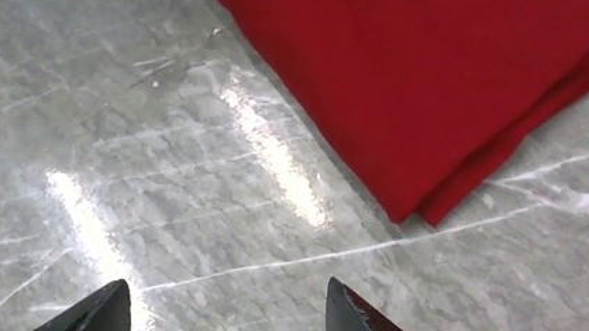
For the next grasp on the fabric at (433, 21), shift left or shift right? right
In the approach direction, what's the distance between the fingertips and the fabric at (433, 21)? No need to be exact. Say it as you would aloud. nine inches
